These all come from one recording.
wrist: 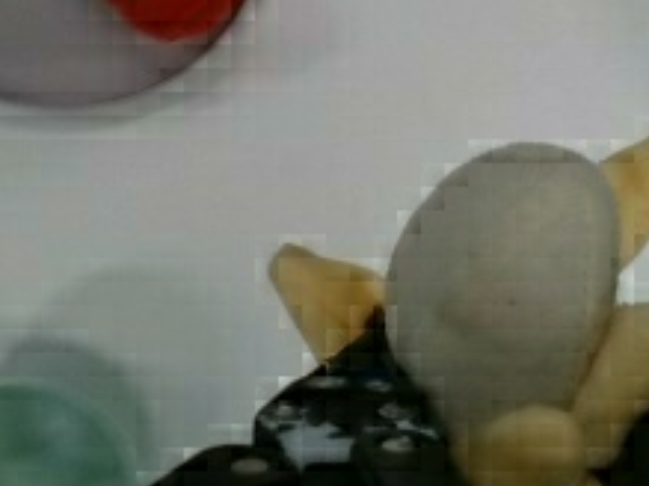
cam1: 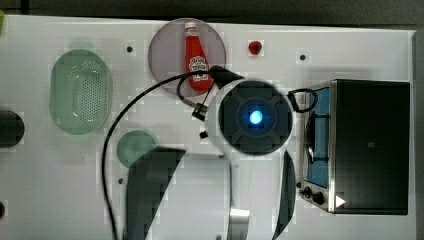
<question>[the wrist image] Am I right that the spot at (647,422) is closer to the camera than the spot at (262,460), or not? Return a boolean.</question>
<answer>False</answer>
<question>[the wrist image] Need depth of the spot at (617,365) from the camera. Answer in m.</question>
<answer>0.15 m.</answer>
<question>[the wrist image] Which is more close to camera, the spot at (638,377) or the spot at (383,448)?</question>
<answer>The spot at (383,448).</answer>
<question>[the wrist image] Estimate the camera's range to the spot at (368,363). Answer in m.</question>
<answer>0.15 m.</answer>
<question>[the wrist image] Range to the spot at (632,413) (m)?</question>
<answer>0.14 m.</answer>
